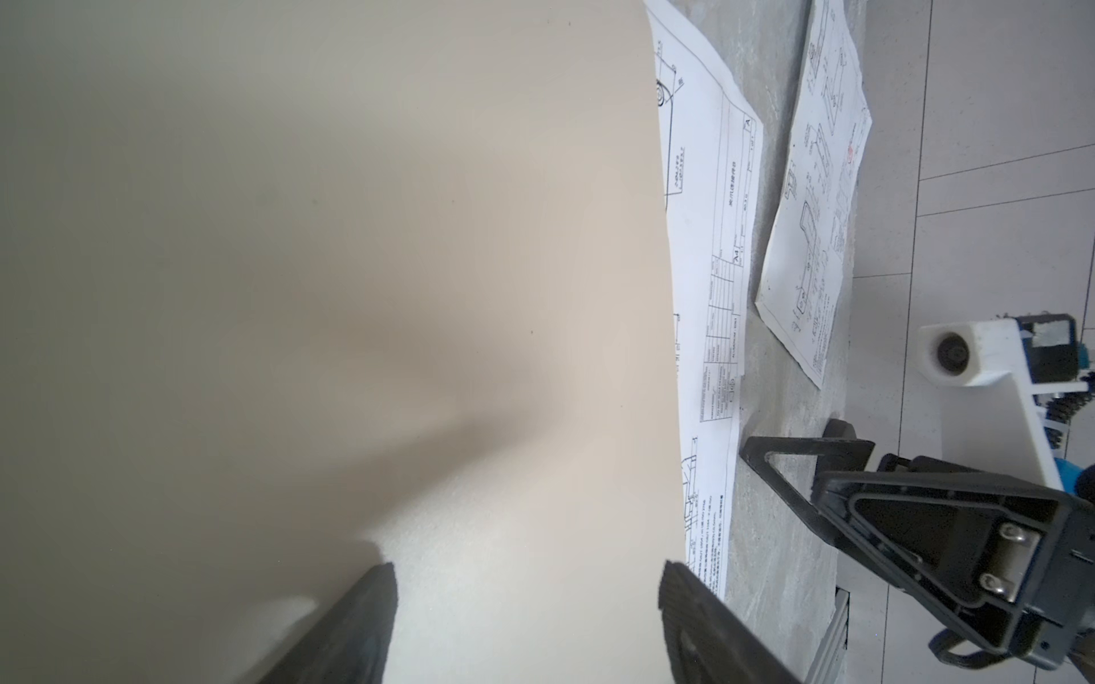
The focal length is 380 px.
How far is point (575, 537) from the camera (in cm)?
14.1
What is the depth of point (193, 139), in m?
0.067
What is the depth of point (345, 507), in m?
0.087
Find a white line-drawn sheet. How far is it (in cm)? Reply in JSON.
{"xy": [804, 257], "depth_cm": 31.7}
